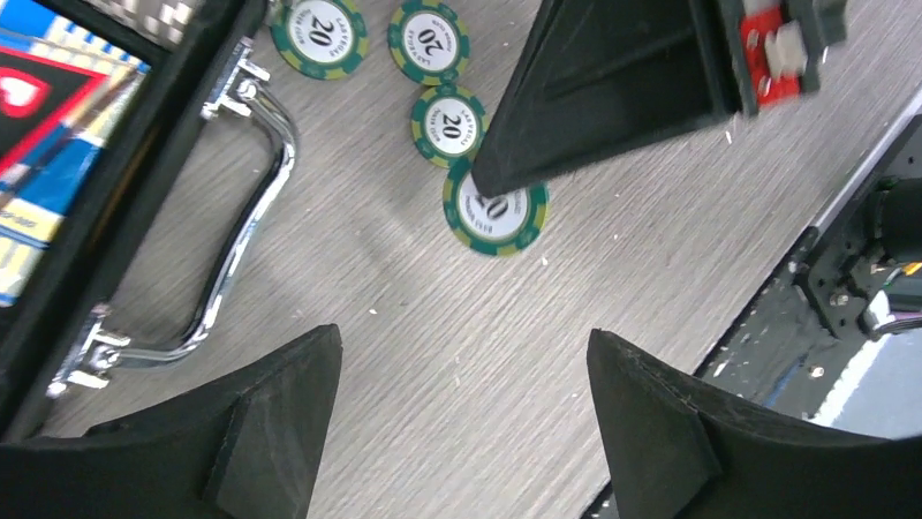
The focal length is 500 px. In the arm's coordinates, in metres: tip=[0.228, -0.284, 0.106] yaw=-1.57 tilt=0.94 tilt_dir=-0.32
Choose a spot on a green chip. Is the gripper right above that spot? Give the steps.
Green chip: at (429, 40)
Spot straight below the gripper: (386, 316)
Offset right in the image ≈ 0.018 m
Offset up in the image ≈ 0.130 m
Image right, in the arm's axes = (cos(yaw), sin(yaw)) = (cos(-1.57), sin(-1.57)) = (0.001, -1.000)
Image up, in the arm's axes = (-sin(yaw), cos(yaw)) = (1.000, 0.001)
Move = offset right × image right + offset up × image up = 0.018 × (0.001, -1.000) + 0.130 × (1.000, 0.001) = (0.130, -0.018) m
Goal = tip + move = (0.228, -0.284) + (0.130, -0.018) = (0.358, -0.302) m
Length of the move = √(0.130² + (-0.018)²) = 0.131 m
Lined up (within 0.02 m)? 0.131 ≥ 0.02, so no
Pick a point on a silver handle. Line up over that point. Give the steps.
Silver handle: at (106, 351)
Spot straight below the gripper: (386, 316)
Offset right in the image ≈ -0.102 m
Offset up in the image ≈ -0.005 m
Image right, in the arm's axes = (cos(yaw), sin(yaw)) = (cos(-1.57), sin(-1.57)) = (0.001, -1.000)
Image up, in the arm's axes = (-sin(yaw), cos(yaw)) = (1.000, 0.001)
Move = offset right × image right + offset up × image up = -0.102 × (0.001, -1.000) + (-0.005) × (1.000, 0.001) = (-0.005, 0.102) m
Goal = tip + move = (0.228, -0.284) + (-0.005, 0.102) = (0.223, -0.182) m
Length of the move = √((-0.005)² + 0.102²) = 0.102 m
Lined up before the move (within 0.02 m)? 0.102 ≥ 0.02, so no
